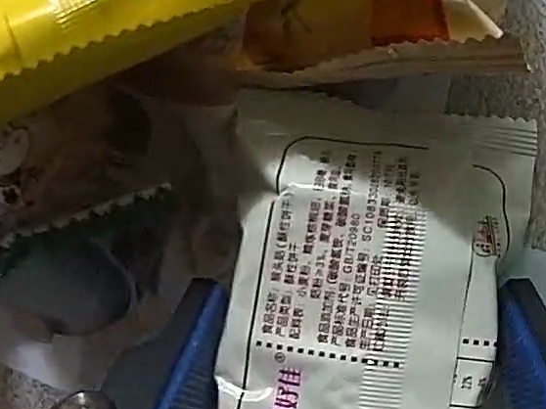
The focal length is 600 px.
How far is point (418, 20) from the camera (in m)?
0.10
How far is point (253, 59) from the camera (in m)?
0.12
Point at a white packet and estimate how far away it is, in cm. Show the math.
Location: (368, 286)
Edge pixels: (232, 276), (497, 307)
Size in the image = √((497 - 232)² + (307 - 276)²) = 267 px
True size ≈ 4.9 cm
Distance = focal length × true size / size in the image = 600 × 4.9 / 267 = 11.0 cm
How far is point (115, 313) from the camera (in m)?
0.12
